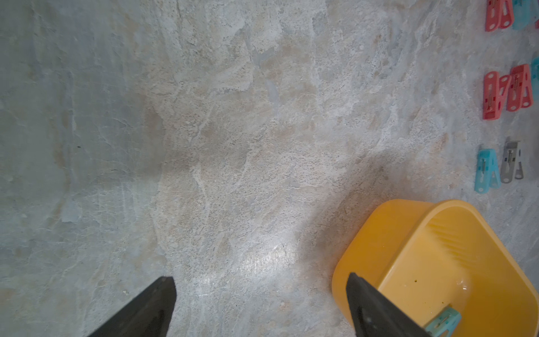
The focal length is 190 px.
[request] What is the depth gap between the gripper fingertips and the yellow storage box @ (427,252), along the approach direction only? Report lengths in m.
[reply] Measured along the approach axis, the fingertips are short of the yellow storage box @ (427,252) by 0.115 m.
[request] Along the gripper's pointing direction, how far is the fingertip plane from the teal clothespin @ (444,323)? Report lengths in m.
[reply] To be level with the teal clothespin @ (444,323), the gripper must still advance 0.078 m.
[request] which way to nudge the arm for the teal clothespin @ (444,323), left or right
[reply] The side of the gripper that the teal clothespin @ (444,323) is on is the right.
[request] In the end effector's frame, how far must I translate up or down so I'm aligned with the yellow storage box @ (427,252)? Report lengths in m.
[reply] For the arm to point straight at the yellow storage box @ (427,252), its up/down shift in the gripper's own frame is 0.105 m down.
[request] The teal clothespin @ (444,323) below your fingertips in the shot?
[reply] Yes.
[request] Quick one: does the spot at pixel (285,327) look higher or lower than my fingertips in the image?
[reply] The spot at pixel (285,327) is lower in the image.
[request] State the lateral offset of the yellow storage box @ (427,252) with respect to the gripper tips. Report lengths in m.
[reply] For the fingers to line up with the yellow storage box @ (427,252), the hand should shift 0.216 m right.
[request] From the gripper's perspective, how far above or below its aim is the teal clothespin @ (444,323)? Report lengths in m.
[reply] The up/down move of the end effector in its own frame that lines it up with the teal clothespin @ (444,323) is 0.188 m down.
